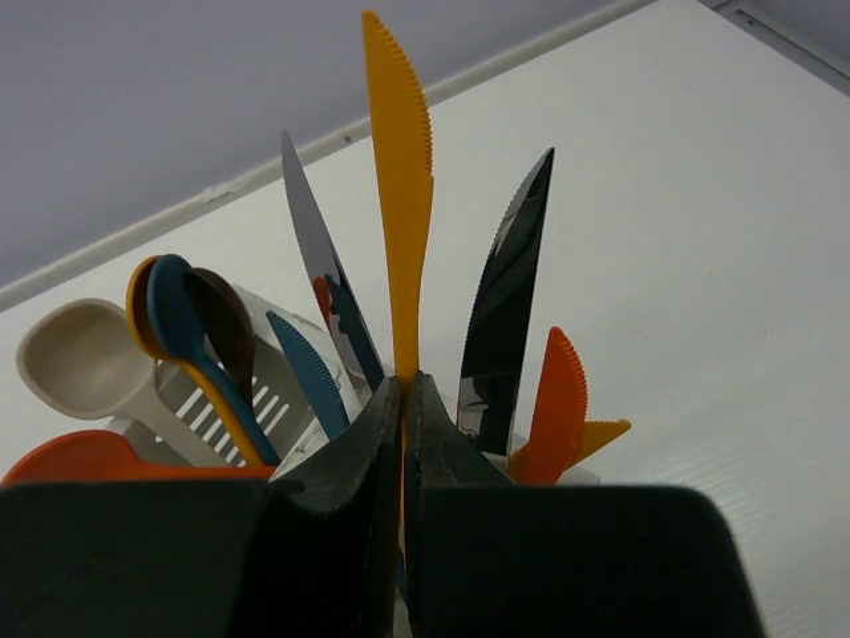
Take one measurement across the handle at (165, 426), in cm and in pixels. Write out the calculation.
Real size ≈ 4.2 cm
Edges: (136, 392), (198, 466)
Apparent size = √((198 - 136)² + (466 - 392)²) = 97 px
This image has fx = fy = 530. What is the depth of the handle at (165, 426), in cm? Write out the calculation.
Depth = focal length × real size / apparent size = 530 × 4.2 / 97 = 22.9 cm
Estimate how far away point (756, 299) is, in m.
0.32
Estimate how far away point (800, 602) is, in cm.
24.4
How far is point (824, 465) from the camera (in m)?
0.27
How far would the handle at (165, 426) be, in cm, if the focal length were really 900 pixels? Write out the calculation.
Depth = focal length × real size / apparent size = 900 × 4.2 / 97 = 39.0 cm
